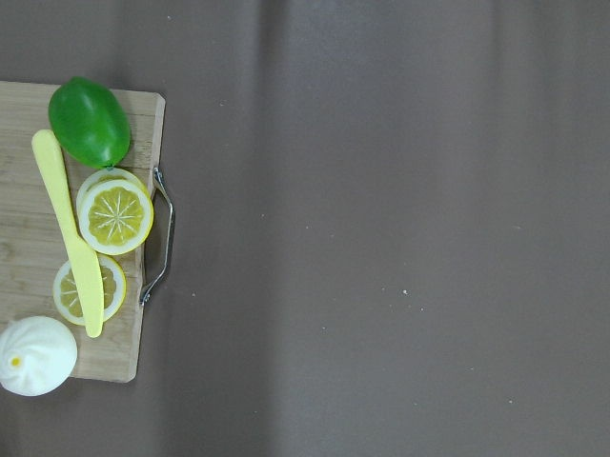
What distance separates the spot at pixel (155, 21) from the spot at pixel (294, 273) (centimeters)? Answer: 25.2
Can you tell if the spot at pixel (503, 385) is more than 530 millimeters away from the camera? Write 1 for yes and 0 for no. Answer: 0
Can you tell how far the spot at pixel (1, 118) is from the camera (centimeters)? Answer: 36.8
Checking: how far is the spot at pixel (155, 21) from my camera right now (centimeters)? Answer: 38.5
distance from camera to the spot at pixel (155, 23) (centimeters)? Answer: 38.5
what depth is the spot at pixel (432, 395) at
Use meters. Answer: 0.361
